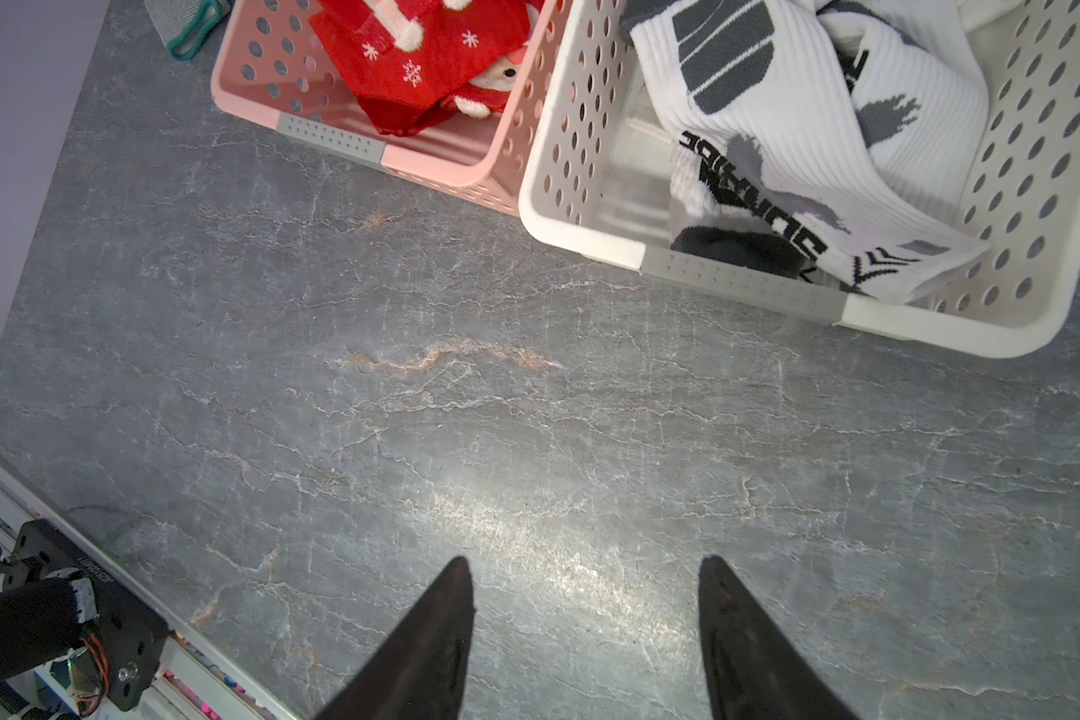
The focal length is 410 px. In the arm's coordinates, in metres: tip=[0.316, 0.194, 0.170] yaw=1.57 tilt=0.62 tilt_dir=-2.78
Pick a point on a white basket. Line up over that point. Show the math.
White basket: pixel (1060, 54)
Going straight down, the gripper lands at: (648, 470)
Error right in the picture ≈ 0.177 m
Error up in the picture ≈ 0.175 m
Picture right, in the arm's axes = (cos(yaw), sin(yaw)) = (cos(1.57), sin(1.57)) = (0.001, 1.000)
Picture up, in the arm's axes = (-sin(yaw), cos(yaw)) = (-1.000, 0.001)
Move = error right × picture right + error up × picture up = 0.177 × (0.001, 1.000) + 0.175 × (-1.000, 0.001) = (-0.175, 0.177) m
Goal = tip + move = (0.316, 0.194) + (-0.175, 0.177) = (0.141, 0.371) m
Length of the move = √((-0.175)² + 0.177²) = 0.249 m
Lined up before the move (within 0.02 m)? 0.249 ≥ 0.02, so no
